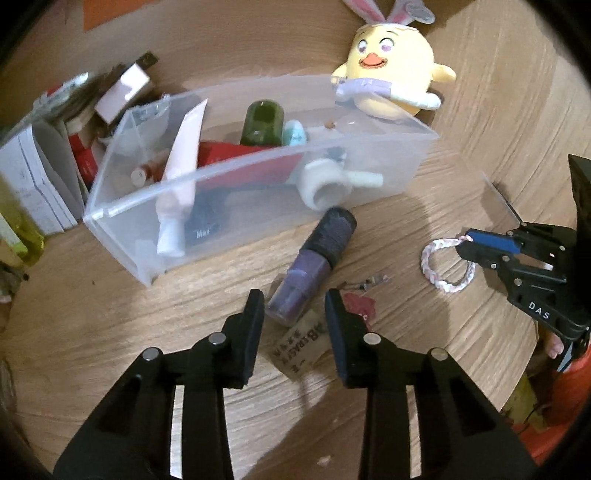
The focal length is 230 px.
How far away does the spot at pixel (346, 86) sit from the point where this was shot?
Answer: 23.1 cm
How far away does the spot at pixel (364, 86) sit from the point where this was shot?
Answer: 24.9 cm
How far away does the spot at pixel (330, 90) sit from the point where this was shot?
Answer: 24.6 cm
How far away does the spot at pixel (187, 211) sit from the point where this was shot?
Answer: 11.3 cm
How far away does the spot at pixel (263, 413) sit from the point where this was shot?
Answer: 9.9 cm
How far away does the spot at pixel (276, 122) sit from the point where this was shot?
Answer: 20.5 cm
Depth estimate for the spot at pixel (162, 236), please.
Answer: 11.8 cm
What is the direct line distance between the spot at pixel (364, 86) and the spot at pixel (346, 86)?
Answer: 4.1 cm
